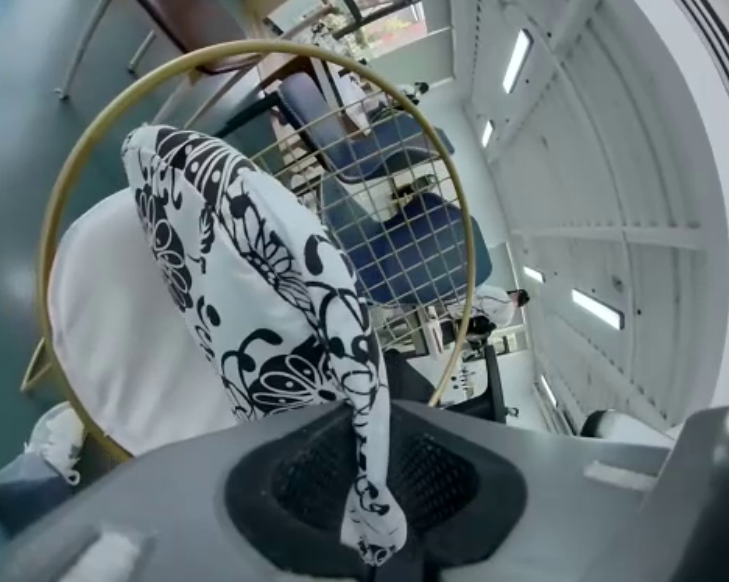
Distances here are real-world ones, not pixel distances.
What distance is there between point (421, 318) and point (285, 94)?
1045 millimetres

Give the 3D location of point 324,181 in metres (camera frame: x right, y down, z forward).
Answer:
(-0.113, -0.313, 0.629)

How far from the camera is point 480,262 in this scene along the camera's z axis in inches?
30.91

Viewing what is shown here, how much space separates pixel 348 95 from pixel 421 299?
3.596 feet

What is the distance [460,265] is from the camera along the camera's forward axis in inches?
30.97

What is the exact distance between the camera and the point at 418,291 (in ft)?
2.64

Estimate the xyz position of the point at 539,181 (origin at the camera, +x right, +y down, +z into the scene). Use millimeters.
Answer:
(2847, -1776, 3106)

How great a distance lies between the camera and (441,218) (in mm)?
829

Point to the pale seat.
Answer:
(119, 330)

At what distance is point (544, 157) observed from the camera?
270.2cm

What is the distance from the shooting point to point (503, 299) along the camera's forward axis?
2031mm

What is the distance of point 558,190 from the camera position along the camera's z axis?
2.67 metres

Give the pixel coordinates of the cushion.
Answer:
(251, 283)

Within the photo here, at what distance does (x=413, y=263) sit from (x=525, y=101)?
355.5 centimetres

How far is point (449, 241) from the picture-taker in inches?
32.30
